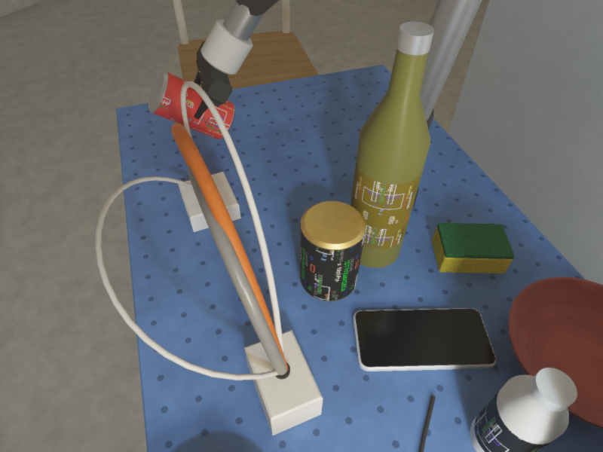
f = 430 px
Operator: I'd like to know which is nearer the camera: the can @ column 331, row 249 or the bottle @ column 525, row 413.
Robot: the bottle
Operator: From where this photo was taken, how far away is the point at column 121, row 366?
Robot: 123 centimeters
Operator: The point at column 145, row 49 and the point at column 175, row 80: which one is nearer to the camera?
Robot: the point at column 175, row 80
